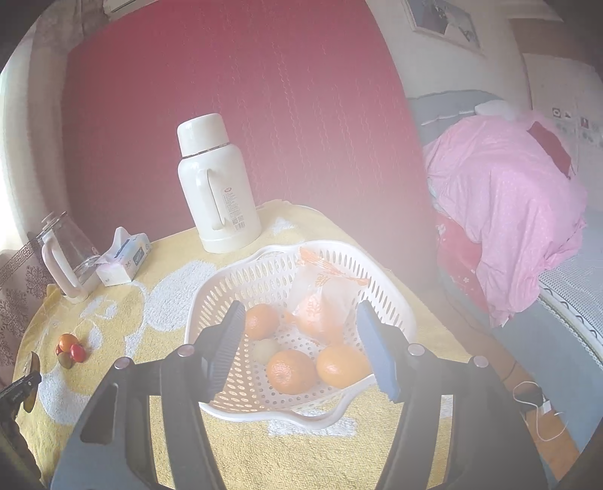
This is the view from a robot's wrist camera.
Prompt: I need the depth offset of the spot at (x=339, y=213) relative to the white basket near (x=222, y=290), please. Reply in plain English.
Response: It's 72.6 cm deeper.

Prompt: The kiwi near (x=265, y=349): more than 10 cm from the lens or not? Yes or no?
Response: Yes

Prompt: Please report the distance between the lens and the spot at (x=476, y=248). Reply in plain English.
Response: I'd say 79.2 cm.

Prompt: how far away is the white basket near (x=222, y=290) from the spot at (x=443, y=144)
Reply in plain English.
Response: Around 137.9 cm, point to point.

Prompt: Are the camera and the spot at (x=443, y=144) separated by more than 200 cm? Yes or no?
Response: No

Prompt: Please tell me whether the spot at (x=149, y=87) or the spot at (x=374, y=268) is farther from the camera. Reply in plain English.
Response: The spot at (x=149, y=87), it's more distant.

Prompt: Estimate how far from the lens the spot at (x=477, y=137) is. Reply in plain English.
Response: Its depth is about 86.6 cm.

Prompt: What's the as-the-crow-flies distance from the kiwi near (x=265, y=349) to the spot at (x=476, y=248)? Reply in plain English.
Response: Roughly 100.6 cm in a straight line.

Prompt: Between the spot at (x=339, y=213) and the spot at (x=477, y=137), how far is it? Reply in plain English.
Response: Looks like 91.6 cm.

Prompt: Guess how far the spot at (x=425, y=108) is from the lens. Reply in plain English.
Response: The camera is 107.9 cm from the spot at (x=425, y=108).

